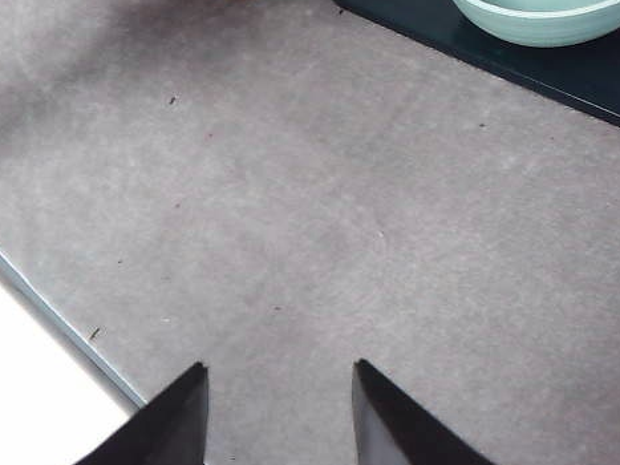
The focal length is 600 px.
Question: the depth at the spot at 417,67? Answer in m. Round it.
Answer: Approximately 0.34 meters

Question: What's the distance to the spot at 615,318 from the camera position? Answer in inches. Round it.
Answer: Approximately 11 inches

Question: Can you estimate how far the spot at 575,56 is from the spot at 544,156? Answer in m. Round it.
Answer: Approximately 0.05 meters

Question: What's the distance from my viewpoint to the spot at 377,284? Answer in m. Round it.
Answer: Approximately 0.31 meters

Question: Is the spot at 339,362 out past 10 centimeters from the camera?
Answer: Yes

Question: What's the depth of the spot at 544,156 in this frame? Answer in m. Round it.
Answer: Approximately 0.30 meters

